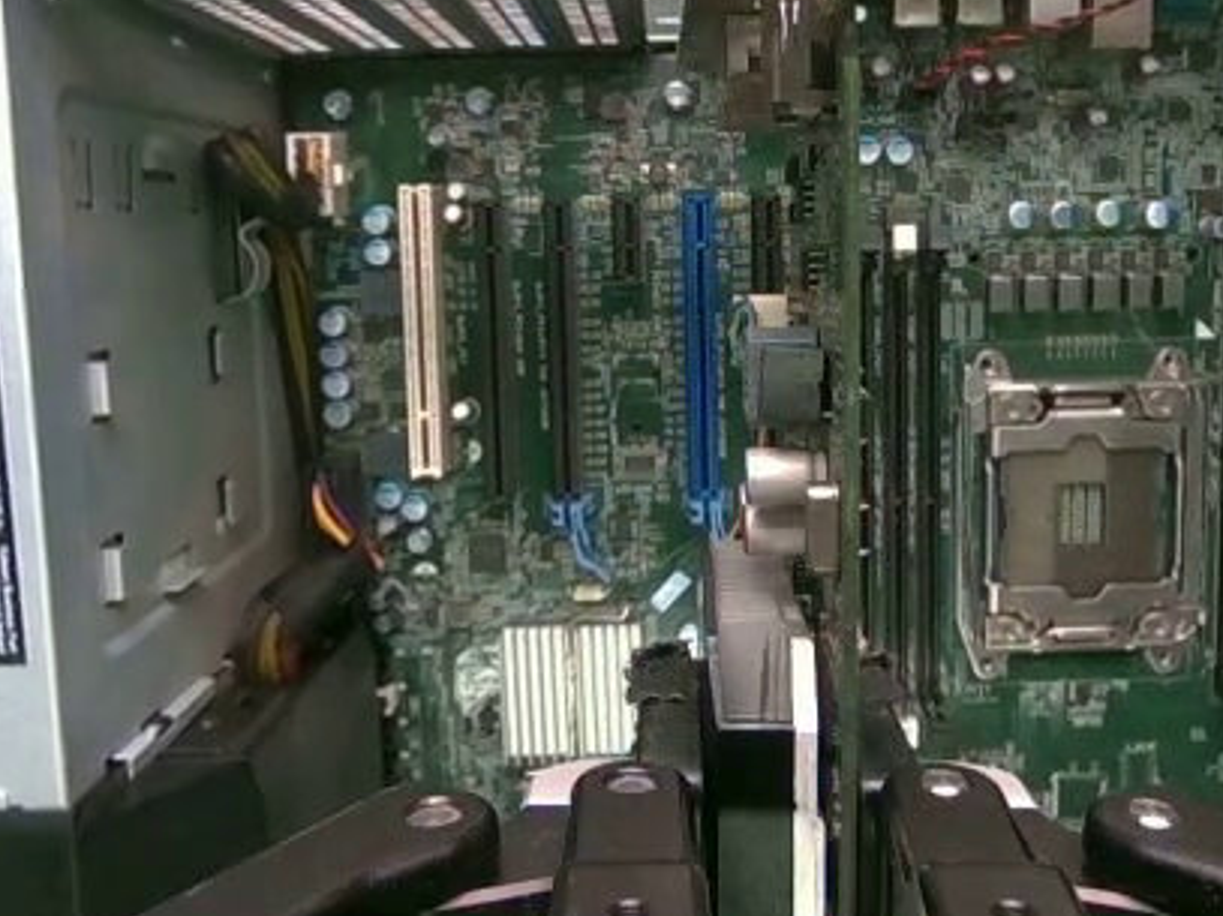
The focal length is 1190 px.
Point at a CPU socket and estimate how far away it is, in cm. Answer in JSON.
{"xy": [1080, 473], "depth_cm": 35.9}
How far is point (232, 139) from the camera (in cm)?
28.4
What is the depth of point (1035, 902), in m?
0.089
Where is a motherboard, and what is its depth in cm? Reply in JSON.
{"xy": [1029, 292], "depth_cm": 35.1}
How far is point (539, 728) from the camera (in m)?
0.361
